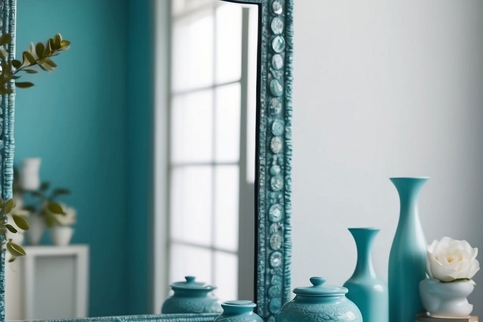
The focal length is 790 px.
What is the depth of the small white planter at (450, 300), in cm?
205.9
